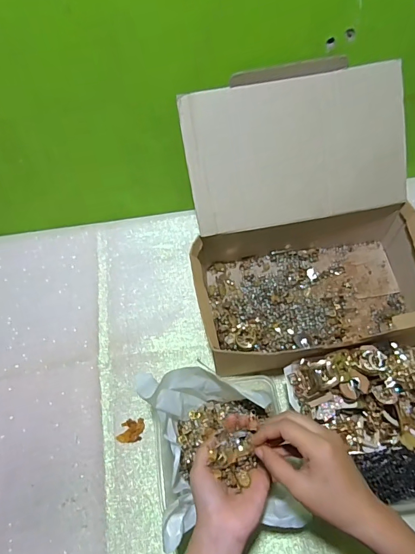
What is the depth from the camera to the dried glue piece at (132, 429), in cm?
57.4
